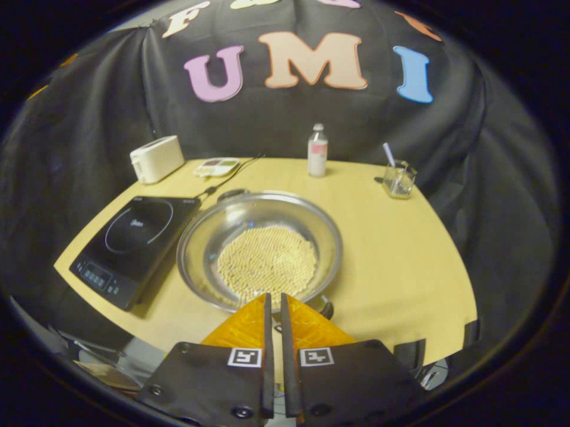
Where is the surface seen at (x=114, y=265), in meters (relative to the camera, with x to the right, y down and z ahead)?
(-0.316, 0.110, 0.235)

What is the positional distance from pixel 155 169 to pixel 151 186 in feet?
0.264

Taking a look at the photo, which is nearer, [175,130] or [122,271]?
[122,271]

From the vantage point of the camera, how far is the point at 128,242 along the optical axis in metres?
0.286

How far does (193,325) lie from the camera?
0.217m

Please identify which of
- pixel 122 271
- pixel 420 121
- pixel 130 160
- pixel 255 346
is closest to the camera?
pixel 255 346

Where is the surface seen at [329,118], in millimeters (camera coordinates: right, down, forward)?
(169, -395, 607)

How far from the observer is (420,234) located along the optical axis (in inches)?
14.72

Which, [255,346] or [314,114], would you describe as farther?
[314,114]

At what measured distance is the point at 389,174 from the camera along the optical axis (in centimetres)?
51.5

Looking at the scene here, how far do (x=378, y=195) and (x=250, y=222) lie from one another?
38.3cm

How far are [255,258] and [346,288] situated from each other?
173 mm

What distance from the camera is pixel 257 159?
29.98 inches

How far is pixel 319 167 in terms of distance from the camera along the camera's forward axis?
1.942 ft

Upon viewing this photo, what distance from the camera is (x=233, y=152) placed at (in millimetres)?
772

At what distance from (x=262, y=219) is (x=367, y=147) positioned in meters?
0.553

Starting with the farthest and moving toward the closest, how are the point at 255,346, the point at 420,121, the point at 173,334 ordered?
the point at 420,121 → the point at 173,334 → the point at 255,346

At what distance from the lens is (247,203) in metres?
0.374

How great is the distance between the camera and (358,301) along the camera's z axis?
0.843 feet

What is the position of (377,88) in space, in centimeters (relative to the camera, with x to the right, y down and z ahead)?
(33.9, -50.9, 47.9)

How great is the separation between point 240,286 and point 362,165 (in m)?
0.683

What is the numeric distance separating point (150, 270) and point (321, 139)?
576mm

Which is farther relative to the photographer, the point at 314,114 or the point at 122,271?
the point at 314,114
